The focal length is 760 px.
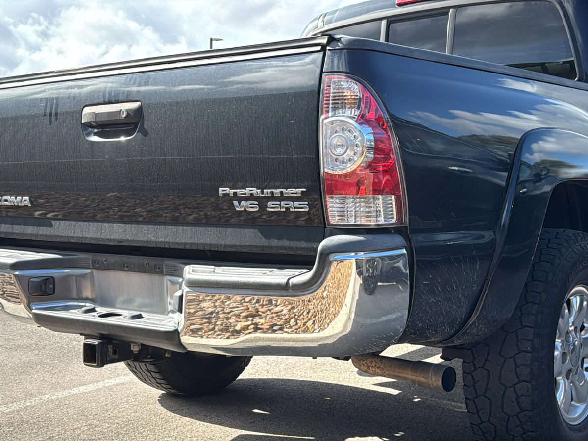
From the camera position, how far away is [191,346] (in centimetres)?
250

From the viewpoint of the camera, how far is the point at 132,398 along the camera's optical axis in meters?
3.96

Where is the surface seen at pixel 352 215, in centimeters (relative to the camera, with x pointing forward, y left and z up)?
(228, -18, 1)

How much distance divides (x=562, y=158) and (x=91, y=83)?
5.92 feet

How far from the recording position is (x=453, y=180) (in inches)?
98.0

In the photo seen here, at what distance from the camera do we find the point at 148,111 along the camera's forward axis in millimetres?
2666

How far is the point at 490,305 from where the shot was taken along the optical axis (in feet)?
8.55

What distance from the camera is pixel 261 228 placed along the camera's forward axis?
245 centimetres

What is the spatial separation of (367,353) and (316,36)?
3.26ft

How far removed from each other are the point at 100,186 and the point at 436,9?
2230mm

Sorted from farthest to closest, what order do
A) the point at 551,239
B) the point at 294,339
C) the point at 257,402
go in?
1. the point at 257,402
2. the point at 551,239
3. the point at 294,339

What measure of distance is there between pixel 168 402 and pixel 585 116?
2401 mm

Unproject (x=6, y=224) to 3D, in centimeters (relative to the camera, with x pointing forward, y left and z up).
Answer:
(320, 120, -2)

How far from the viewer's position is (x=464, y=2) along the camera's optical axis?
4023mm

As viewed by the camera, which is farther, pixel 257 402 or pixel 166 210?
pixel 257 402

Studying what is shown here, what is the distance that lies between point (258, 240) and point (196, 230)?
0.26 metres

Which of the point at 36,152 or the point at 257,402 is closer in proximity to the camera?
the point at 36,152

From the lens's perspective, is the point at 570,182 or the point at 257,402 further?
the point at 257,402

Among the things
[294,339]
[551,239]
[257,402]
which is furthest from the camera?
[257,402]

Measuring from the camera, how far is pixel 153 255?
9.15 ft

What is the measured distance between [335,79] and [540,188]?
986mm

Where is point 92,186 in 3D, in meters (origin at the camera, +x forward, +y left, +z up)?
(2.85, 0.75, 0.13)

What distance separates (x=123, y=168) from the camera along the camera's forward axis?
2.74 metres
